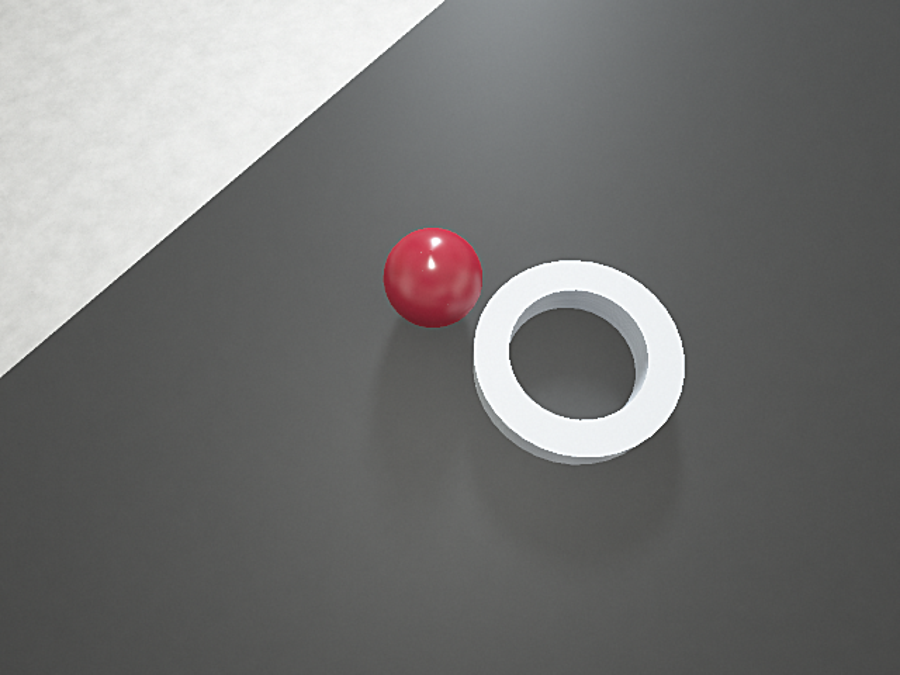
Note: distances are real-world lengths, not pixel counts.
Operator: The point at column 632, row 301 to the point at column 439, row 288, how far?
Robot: 111 mm
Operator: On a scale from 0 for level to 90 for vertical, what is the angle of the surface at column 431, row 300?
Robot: 53°
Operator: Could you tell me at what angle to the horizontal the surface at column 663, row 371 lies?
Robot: 0°
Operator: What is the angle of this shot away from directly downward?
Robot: 22°
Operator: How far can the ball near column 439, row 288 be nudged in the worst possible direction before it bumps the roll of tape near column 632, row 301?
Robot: 6 mm
